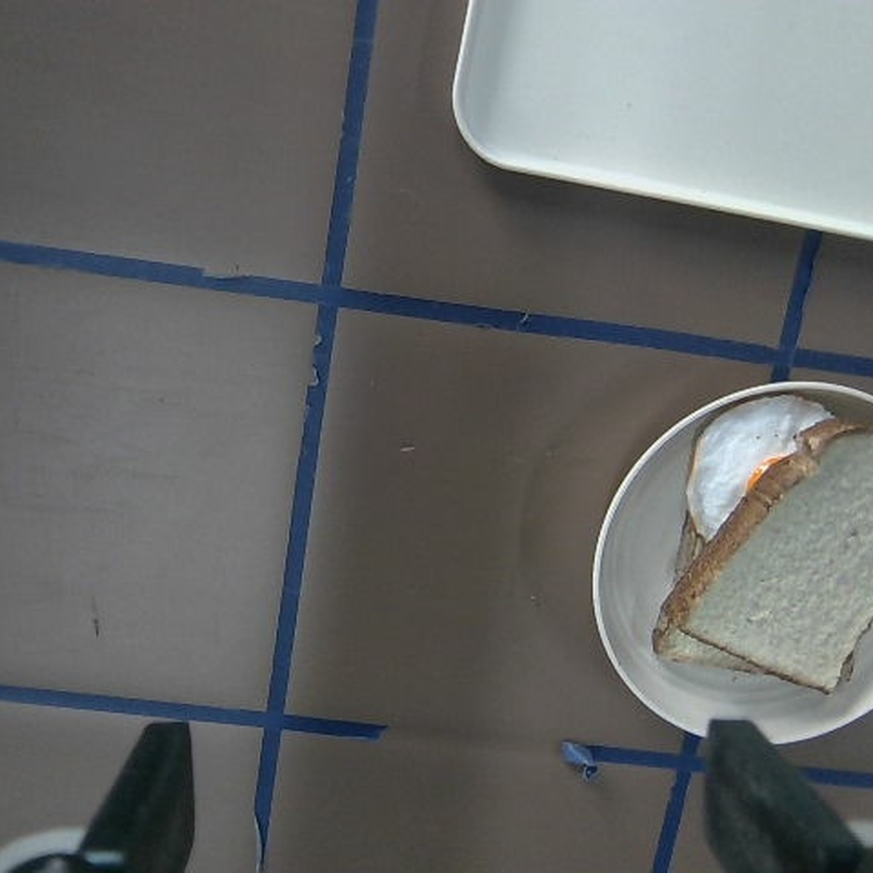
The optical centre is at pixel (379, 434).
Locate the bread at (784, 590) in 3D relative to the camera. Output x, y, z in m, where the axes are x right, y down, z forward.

0.207, 0.079, 0.430

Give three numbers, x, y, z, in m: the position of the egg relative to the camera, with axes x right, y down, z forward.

0.187, 0.001, 0.426

